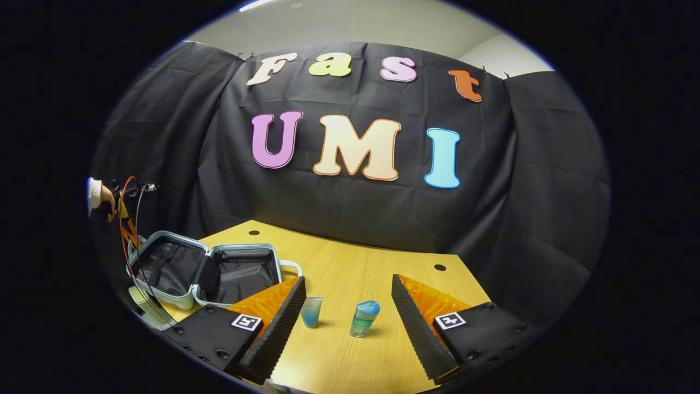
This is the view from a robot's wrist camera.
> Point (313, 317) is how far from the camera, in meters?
0.283 meters
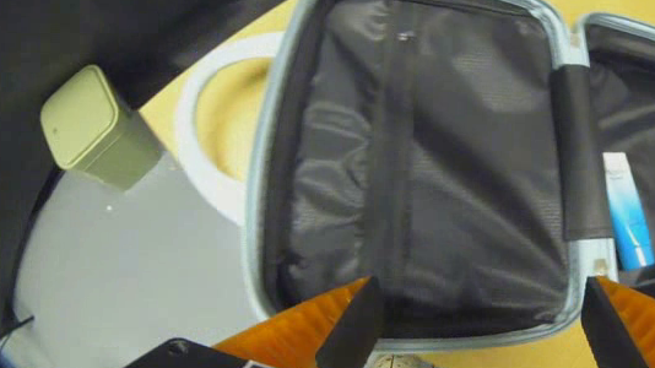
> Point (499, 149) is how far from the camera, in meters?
0.261 meters
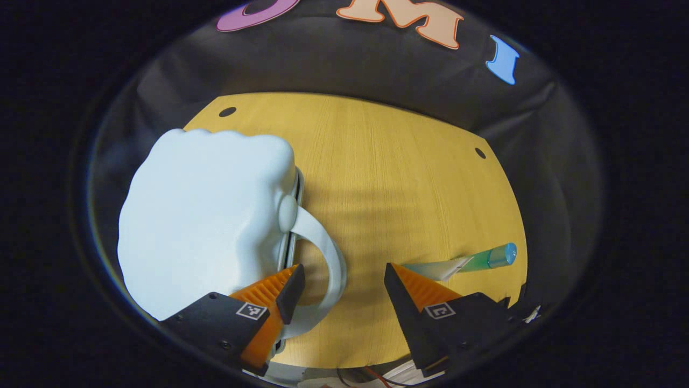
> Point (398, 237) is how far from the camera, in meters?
0.246 meters
